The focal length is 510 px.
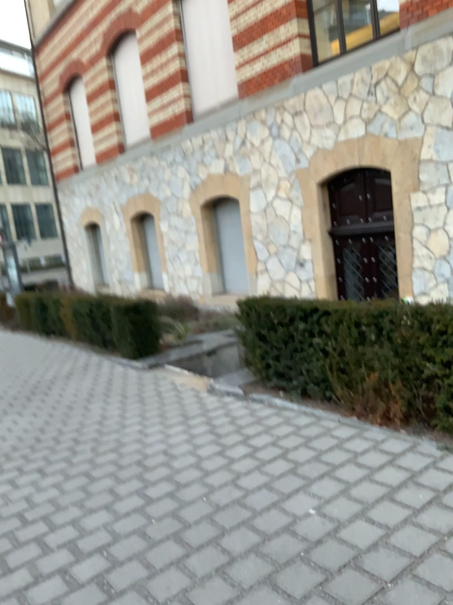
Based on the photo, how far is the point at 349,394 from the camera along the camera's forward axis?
3740mm

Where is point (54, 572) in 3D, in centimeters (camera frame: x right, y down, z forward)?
(-80, 129, 236)

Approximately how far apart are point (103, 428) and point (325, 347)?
73.8 inches

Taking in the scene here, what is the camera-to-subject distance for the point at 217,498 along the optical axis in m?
2.76

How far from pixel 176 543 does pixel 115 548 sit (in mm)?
321

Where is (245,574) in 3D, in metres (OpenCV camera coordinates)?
(0.08, 1.12, 2.05)

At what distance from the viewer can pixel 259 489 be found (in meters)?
2.77

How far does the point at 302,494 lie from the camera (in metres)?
2.64

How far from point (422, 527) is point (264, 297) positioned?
251 cm

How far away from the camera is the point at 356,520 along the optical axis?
2363 mm

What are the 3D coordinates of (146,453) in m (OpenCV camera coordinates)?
(-0.55, 1.09, 3.51)

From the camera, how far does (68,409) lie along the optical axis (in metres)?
4.54

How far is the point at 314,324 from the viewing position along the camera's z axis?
3.95 metres

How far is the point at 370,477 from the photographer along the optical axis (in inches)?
106

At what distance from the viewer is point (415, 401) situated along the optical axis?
3.29m

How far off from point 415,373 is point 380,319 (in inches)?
16.6

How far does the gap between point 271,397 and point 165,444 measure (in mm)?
1149
